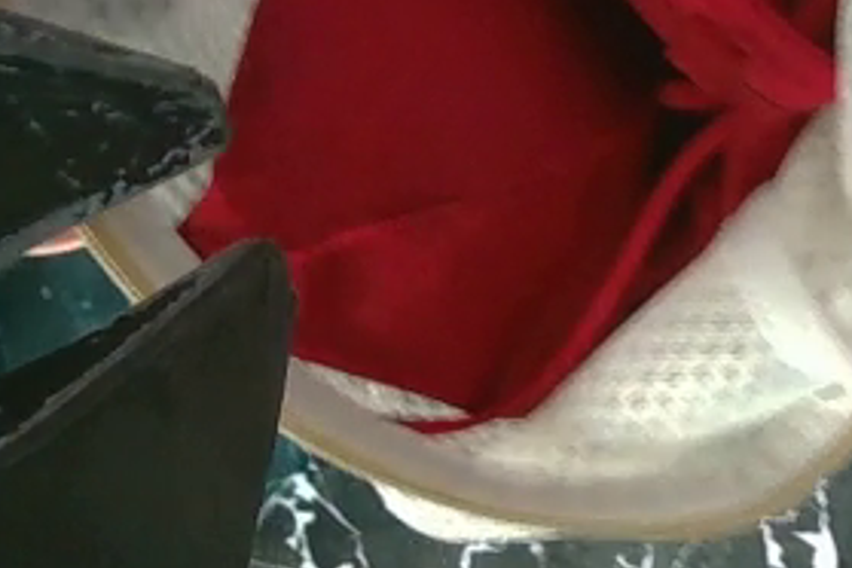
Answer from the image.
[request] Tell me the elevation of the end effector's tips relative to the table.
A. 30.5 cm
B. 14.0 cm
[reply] B.
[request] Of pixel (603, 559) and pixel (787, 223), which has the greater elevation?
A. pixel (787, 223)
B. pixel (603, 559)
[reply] A.
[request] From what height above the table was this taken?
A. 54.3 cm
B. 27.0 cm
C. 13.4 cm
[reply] B.
